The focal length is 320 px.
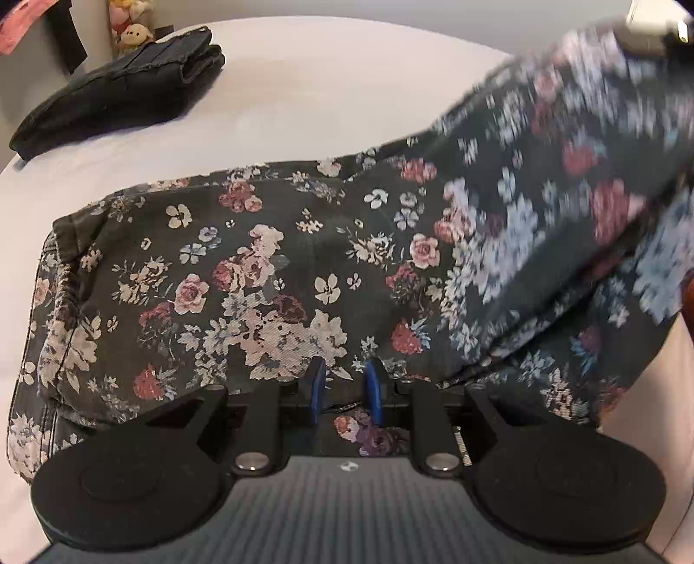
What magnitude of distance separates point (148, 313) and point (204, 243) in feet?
0.158

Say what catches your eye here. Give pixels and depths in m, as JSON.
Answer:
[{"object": "dark floral garment", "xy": [269, 277], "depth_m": 0.159}]

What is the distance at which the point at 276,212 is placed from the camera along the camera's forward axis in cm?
17.7

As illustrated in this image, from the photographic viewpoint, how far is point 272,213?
0.580 ft

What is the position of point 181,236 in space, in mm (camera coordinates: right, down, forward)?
(-93, -25, 158)

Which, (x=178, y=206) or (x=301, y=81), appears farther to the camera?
(x=301, y=81)

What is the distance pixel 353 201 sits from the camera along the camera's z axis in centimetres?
20.6

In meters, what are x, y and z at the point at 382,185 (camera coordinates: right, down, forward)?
(0.022, -0.068, 0.219)

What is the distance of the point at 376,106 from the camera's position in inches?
13.28

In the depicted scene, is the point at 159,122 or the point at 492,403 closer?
the point at 492,403

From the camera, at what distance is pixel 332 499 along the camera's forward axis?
5.0 centimetres

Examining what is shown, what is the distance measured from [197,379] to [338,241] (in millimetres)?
104

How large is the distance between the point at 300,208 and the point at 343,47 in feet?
1.663

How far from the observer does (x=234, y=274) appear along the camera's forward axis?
0.153 m

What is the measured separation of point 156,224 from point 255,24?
33.46 inches

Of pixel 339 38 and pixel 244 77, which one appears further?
pixel 339 38

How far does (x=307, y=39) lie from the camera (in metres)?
0.524

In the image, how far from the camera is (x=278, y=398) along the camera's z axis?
8.9 cm
